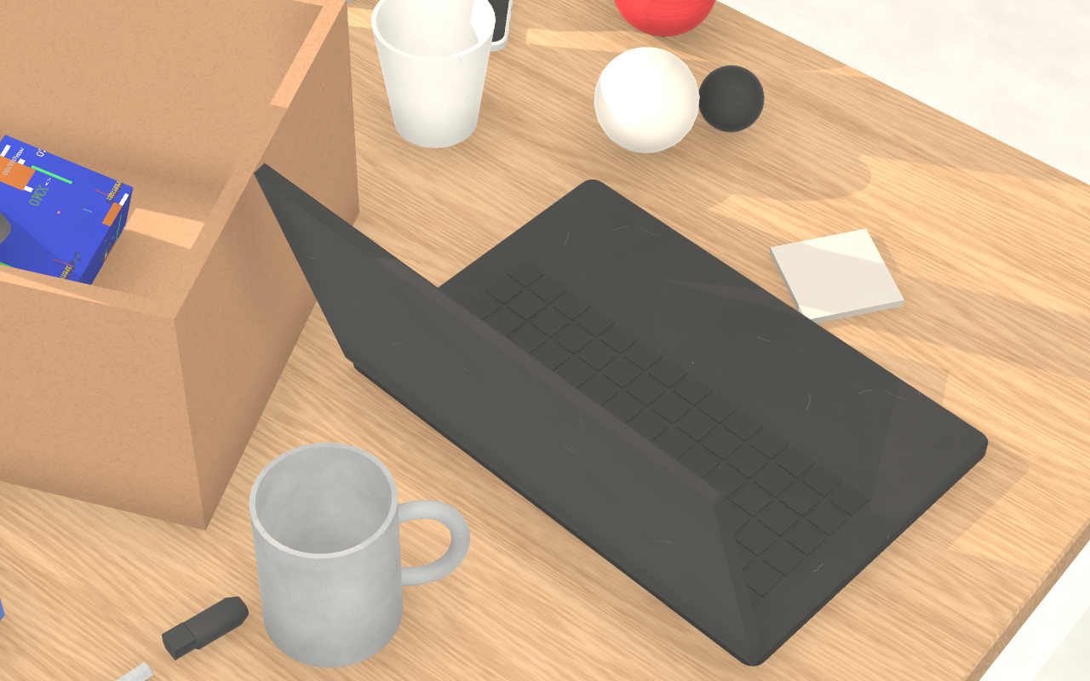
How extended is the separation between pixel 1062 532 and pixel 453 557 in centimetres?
34.1

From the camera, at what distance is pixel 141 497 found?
1251 millimetres

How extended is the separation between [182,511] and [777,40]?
548mm

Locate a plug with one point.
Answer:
(205, 626)

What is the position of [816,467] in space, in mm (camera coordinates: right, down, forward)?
(151, 71, 1278)

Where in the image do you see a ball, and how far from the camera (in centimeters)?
(646, 100), 141.8 centimeters

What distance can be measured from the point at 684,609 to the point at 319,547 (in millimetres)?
199

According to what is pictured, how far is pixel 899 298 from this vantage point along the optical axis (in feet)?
4.518

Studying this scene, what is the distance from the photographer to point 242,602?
3.971ft

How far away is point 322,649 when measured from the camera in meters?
1.185

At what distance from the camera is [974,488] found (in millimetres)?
1286

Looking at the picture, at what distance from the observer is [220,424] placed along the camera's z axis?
1.241 meters

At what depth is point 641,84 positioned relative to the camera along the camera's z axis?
55.85 inches

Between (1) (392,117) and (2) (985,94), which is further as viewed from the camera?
(2) (985,94)

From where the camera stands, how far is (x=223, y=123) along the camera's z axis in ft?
4.549

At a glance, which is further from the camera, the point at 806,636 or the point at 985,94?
the point at 985,94

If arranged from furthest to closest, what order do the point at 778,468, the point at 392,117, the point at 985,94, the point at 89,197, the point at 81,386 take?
the point at 985,94
the point at 392,117
the point at 89,197
the point at 778,468
the point at 81,386

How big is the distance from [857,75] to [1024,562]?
40.5cm

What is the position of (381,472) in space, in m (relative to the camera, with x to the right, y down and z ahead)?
(-0.084, 0.067, 1.168)
